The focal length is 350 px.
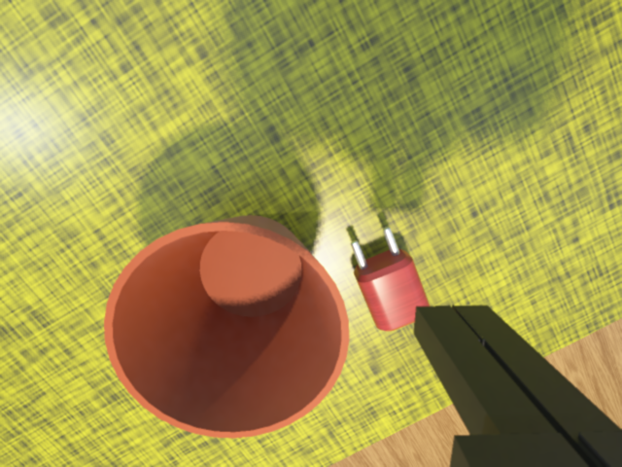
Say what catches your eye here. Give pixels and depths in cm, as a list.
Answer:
- cup [226, 328]: 19.5 cm
- plug [390, 285]: 18.3 cm

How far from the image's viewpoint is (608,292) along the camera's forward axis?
22.0cm

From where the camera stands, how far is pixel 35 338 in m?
0.209

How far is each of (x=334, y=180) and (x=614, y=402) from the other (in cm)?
162.9

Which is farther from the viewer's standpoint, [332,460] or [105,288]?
[332,460]

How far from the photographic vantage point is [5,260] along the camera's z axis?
0.196m

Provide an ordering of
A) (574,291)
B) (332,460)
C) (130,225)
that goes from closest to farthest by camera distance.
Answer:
(130,225), (574,291), (332,460)

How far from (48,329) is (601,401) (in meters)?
1.666

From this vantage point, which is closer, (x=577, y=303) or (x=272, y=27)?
(x=272, y=27)

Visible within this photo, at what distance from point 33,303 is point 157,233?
0.086 metres

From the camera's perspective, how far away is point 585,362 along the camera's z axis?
1.192 meters

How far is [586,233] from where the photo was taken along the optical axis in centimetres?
20.9

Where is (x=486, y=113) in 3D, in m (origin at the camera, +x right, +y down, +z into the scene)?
(0.095, -0.065, 0.188)

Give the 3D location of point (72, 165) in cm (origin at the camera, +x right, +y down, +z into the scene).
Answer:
(-12.6, -3.6, 18.4)

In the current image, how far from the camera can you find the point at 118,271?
0.659 ft

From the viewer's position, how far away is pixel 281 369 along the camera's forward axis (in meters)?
0.167

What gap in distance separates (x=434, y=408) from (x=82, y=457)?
0.240m

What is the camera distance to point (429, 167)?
194mm
